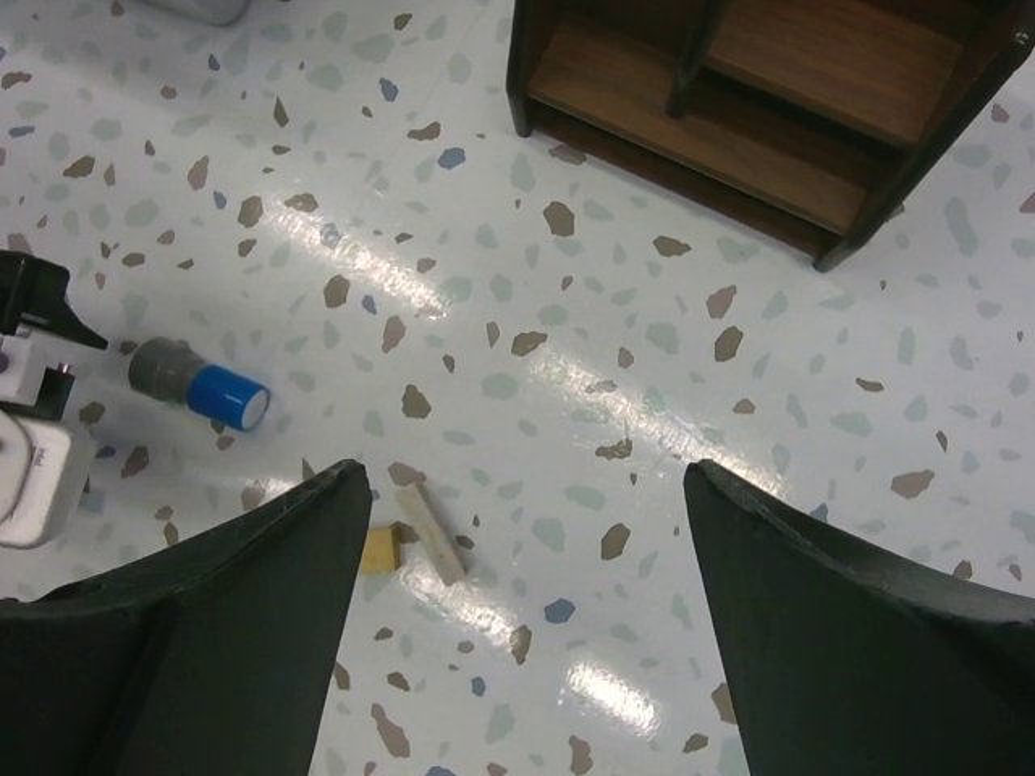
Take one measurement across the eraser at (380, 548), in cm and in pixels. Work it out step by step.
Actual size ≈ 2.3 cm
Opposite edges: (380, 527), (380, 573)
Size in the image = 573 − 527 = 46 px
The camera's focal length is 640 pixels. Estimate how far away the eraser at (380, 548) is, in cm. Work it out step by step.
Depth = focal length × actual size / size in the image = 640 × 2.3 / 46 = 32.0 cm
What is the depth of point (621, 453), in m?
0.335
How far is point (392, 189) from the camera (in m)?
0.358
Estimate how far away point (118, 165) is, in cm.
37.2
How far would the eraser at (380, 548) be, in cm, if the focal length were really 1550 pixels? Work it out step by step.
Depth = focal length × actual size / size in the image = 1550 × 2.3 / 46 = 77.5 cm
